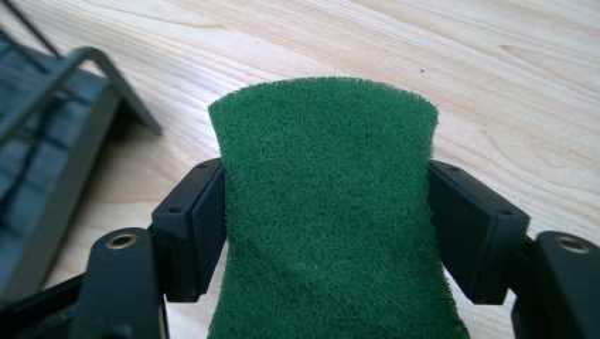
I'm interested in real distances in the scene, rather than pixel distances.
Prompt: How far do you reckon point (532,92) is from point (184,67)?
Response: Just about 19.3 cm.

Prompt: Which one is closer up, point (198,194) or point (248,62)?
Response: Point (198,194) sits closer.

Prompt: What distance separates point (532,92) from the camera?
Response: I'd say 16.7 cm.

